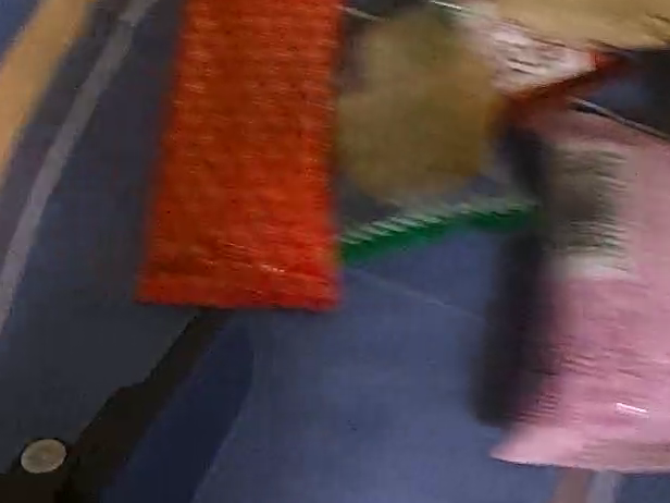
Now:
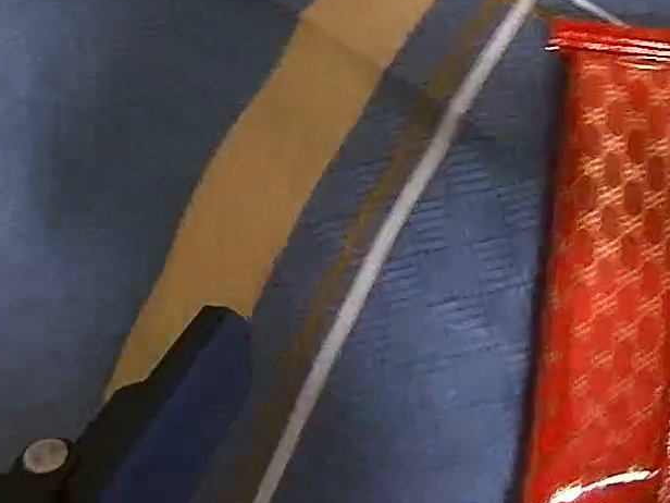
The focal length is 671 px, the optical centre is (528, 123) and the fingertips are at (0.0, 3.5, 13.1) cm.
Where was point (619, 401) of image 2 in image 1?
[199, 191]
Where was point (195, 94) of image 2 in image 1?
out of view
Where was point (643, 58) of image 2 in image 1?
out of view
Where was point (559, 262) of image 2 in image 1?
[172, 109]
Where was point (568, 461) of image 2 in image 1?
[167, 235]
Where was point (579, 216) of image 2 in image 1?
[184, 79]
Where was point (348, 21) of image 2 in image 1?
out of view
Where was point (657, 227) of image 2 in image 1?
[231, 78]
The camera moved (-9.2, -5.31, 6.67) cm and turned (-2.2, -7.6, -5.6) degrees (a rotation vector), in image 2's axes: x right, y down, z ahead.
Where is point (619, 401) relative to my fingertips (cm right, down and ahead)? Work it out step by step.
Same point in image 1: (199, 191)
Lens distortion: too large to triangulate
Depth ≈ 12.7 cm
Right of the camera ≈ 1.8 cm
Down from the camera ≈ 5.6 cm
Offset = (right, down, depth) - fingertips = (1.8, 5.6, 12.7) - (0.0, 3.5, 13.1) = (1.8, 2.1, -0.4) cm
Would closing now pinch that exact spot? no
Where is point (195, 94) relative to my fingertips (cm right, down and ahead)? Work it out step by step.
Same point in image 1: out of view, so can't triangulate
Depth ≈ 15.2 cm
Right of the camera ≈ -8.3 cm
Down from the camera ≈ -0.7 cm
Offset = (right, down, depth) - fingertips = (-8.3, -0.7, 15.2) - (0.0, 3.5, 13.1) = (-8.3, -4.2, 2.1) cm
Would closing now pinch that exact spot? no
